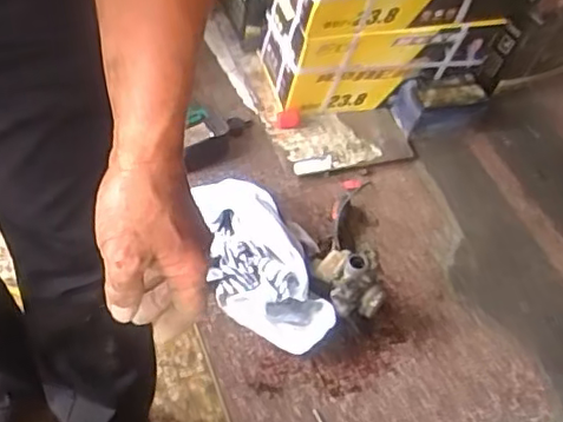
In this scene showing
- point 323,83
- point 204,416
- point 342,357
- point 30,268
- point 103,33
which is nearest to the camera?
point 103,33

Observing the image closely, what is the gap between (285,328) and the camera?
108.7 cm

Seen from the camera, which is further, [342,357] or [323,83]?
[323,83]

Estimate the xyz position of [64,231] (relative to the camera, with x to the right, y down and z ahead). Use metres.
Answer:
(-0.198, 0.019, 0.599)

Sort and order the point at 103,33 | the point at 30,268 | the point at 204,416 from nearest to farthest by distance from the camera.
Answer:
the point at 103,33
the point at 30,268
the point at 204,416

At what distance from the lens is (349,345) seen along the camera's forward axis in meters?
1.11

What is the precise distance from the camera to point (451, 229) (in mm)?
1279

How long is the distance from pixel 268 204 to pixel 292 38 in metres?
0.31

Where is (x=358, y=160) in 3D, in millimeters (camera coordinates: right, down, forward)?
(138, -94, 1305)

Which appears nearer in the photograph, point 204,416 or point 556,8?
point 204,416

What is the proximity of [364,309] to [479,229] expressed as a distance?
1.066 ft

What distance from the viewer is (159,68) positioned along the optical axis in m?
0.39

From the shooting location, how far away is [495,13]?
1272 millimetres

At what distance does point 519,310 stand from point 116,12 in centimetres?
96.4

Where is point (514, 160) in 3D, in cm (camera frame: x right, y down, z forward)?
(44.1, -9.8, 139.9)

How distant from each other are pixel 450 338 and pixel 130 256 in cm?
84.1

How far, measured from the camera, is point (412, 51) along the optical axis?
1.28 meters

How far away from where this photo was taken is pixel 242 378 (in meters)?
1.04

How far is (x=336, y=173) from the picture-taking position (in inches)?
50.58

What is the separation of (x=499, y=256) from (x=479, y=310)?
0.427 feet

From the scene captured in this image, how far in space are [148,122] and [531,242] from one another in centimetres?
102.6

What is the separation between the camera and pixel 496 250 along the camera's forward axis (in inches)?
50.16

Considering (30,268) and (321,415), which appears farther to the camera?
(321,415)
